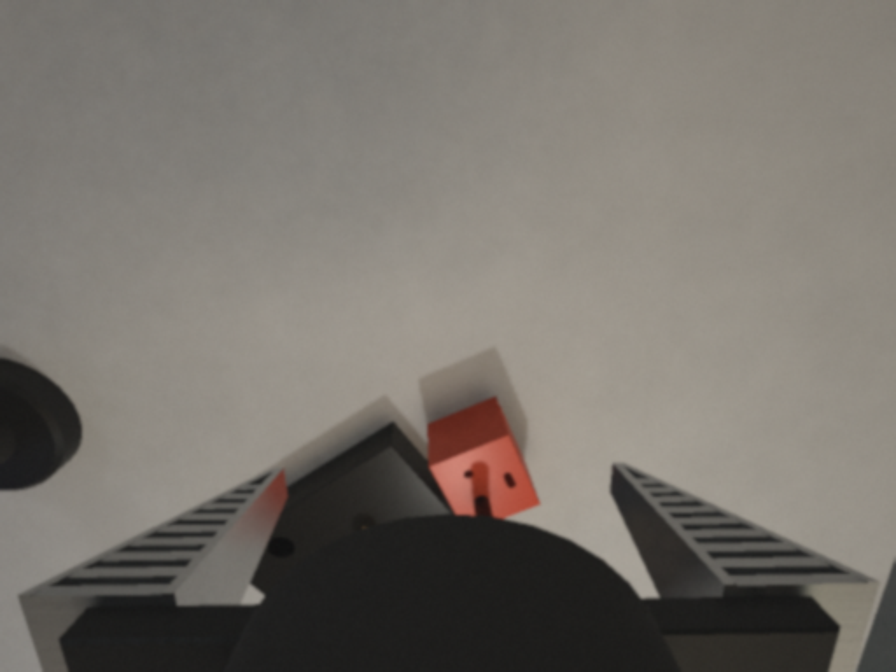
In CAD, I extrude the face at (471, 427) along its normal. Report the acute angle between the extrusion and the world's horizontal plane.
0 deg
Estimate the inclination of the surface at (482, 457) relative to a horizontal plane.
1 deg
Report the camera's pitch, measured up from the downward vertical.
22 deg
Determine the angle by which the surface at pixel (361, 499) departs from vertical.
90 deg
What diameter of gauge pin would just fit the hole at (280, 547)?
19mm
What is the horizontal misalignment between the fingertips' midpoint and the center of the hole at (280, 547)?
209mm
